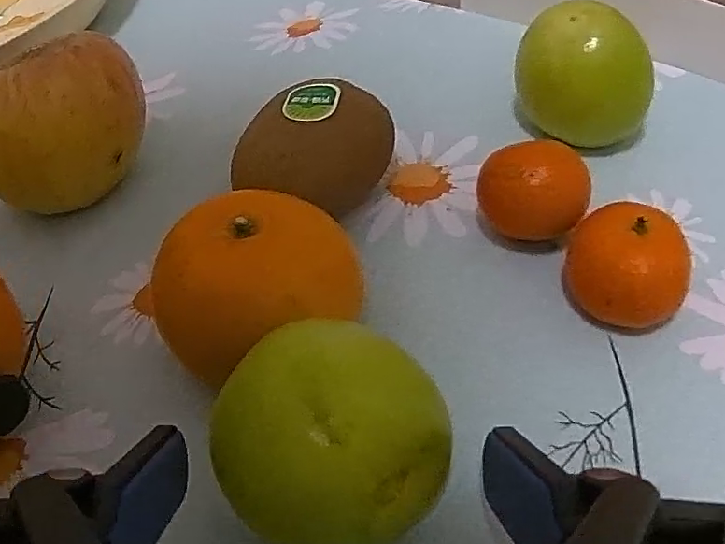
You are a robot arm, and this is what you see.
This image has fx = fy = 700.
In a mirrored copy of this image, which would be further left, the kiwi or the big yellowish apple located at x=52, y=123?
the kiwi

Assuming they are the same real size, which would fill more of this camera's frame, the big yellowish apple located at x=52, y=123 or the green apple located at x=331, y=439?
the green apple

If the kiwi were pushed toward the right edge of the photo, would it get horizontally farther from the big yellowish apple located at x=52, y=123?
yes

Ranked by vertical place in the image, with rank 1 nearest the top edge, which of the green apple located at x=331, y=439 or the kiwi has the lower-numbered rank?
the kiwi

